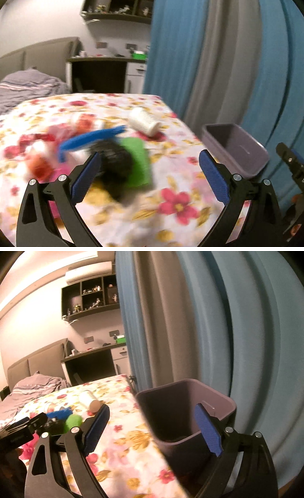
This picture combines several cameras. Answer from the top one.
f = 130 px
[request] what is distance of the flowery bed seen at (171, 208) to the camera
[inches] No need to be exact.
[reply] Depth: 7 in.
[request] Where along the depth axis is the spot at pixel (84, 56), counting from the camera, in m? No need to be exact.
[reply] Roughly 1.15 m.
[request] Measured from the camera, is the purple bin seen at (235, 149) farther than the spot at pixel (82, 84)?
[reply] No.
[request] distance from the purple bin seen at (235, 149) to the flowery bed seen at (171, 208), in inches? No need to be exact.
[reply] About 16 in apart.
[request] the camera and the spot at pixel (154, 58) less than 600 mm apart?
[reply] No.
